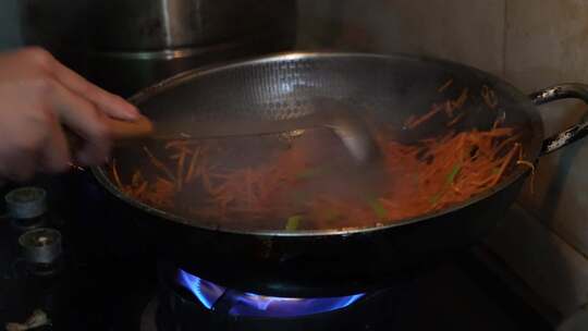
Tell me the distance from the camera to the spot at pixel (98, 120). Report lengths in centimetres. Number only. 74.3
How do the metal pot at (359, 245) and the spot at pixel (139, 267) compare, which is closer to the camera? metal pot at (359, 245)
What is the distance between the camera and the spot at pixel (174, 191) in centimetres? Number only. 90.1
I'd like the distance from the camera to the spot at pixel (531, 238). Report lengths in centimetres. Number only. 95.5
